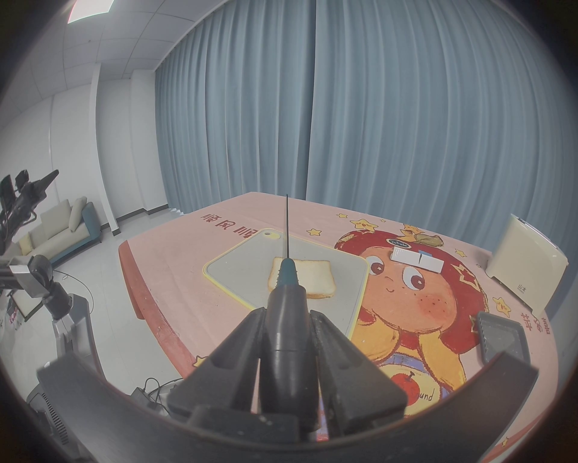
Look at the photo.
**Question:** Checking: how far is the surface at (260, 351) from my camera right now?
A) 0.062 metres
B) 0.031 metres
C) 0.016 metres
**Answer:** A)

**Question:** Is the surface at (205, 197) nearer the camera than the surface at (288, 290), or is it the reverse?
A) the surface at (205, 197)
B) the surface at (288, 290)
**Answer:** B)

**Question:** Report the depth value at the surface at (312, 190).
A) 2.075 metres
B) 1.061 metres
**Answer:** B)

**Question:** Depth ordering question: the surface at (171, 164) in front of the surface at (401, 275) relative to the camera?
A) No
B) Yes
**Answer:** A)

